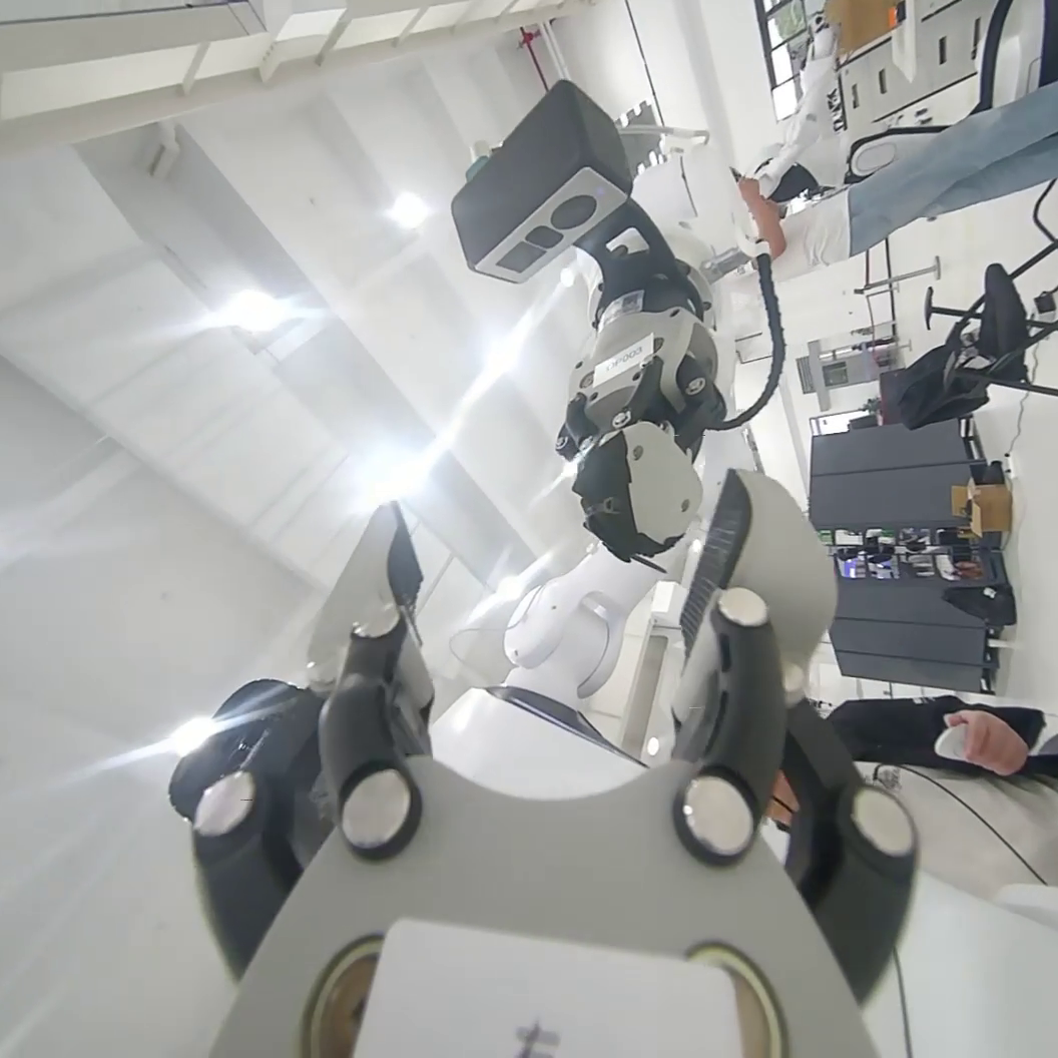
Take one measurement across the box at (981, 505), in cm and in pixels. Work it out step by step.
True span ≈ 41.2 cm
Opposite edges: (981, 485), (981, 535)
Span in the image = 535 - 485 = 50 px
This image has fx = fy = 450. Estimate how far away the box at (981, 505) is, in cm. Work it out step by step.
Distance = focal length × true span / span in the image = 450 × 41.2 / 50 = 370.8 cm
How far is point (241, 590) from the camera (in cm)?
400.9
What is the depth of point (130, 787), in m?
3.436
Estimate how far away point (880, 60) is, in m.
2.412
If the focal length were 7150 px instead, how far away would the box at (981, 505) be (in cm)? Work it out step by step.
Distance = focal length × true span / span in the image = 7150 × 41.2 / 50 = 5891.6 cm
